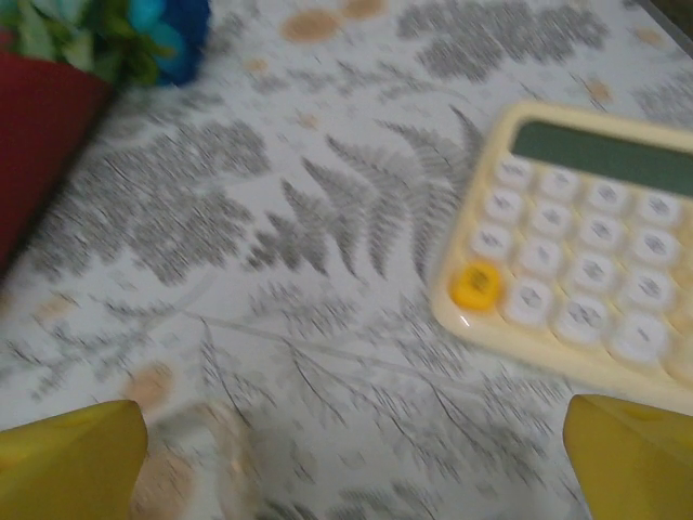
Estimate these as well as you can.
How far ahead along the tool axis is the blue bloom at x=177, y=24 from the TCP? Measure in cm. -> About 20.5 cm.
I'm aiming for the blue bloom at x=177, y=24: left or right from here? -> Left.
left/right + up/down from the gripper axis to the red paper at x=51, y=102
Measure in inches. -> 5.8 in left / 2.2 in up.
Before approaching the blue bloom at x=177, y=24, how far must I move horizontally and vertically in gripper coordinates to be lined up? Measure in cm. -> 9.8 cm left / 9.2 cm up.
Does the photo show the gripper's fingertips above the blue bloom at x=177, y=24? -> Nope.
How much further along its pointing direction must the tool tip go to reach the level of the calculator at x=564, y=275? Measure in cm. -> About 6.7 cm.
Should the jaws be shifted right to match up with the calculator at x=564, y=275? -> Yep.
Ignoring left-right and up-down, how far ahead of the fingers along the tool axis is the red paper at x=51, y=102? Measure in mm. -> About 153 mm.
